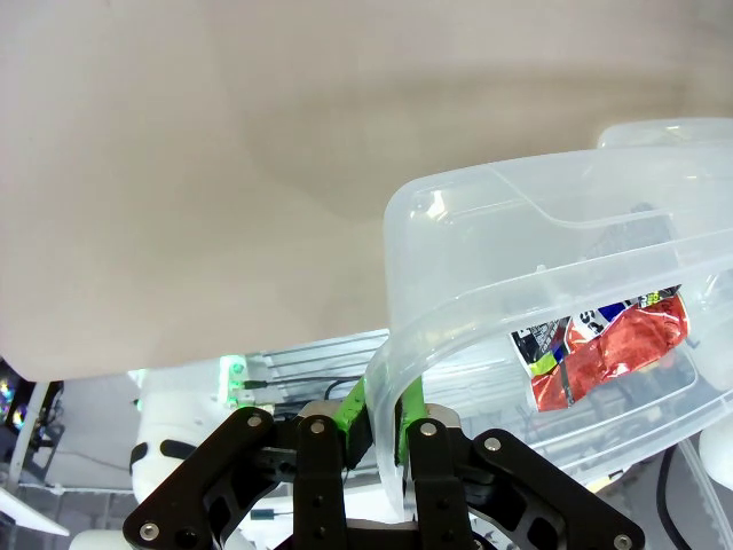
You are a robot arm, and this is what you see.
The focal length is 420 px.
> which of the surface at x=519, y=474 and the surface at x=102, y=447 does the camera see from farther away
The surface at x=102, y=447.
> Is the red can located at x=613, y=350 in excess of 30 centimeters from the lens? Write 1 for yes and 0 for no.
0
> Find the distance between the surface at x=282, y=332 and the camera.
Depth: 38.8 centimeters.
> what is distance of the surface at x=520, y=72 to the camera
The camera is 25.2 centimeters from the surface at x=520, y=72.
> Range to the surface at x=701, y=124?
It's 27.9 centimeters away.
